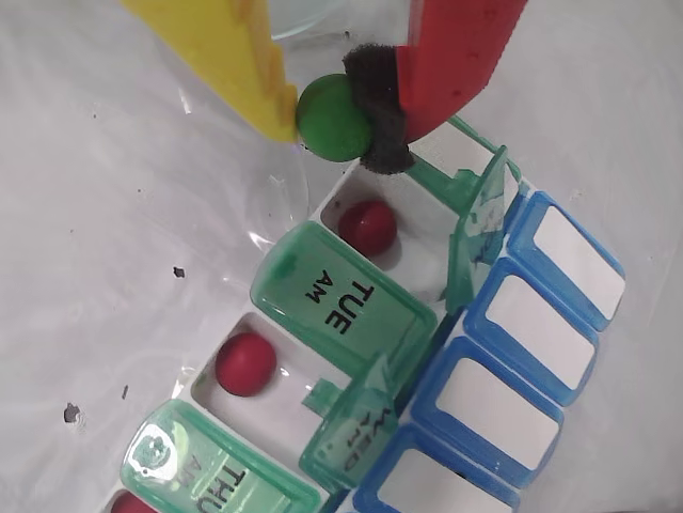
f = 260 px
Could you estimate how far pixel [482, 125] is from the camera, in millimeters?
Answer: 160 millimeters
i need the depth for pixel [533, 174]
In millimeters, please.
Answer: 151 millimeters
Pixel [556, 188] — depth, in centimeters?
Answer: 14.7 centimeters
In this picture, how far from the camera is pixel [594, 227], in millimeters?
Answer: 141 millimeters
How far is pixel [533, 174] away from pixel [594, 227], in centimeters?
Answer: 4.2 centimeters
